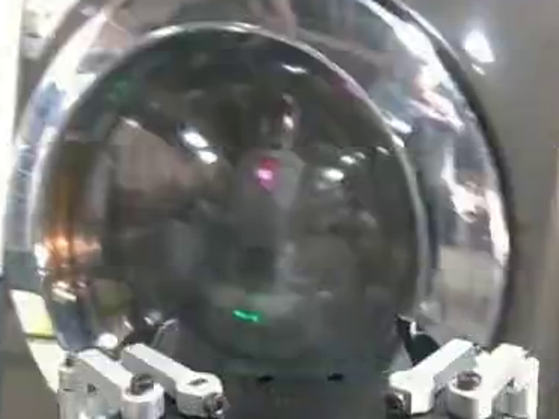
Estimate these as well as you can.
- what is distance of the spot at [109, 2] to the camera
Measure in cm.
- About 51.3 cm
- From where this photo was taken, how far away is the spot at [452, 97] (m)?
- About 0.403 m
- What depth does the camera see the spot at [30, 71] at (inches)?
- About 22.7 in
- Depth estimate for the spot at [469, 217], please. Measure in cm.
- About 40.9 cm
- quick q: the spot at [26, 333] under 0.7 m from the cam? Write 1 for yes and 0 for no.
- 1
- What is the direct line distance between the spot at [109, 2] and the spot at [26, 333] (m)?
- About 0.374 m
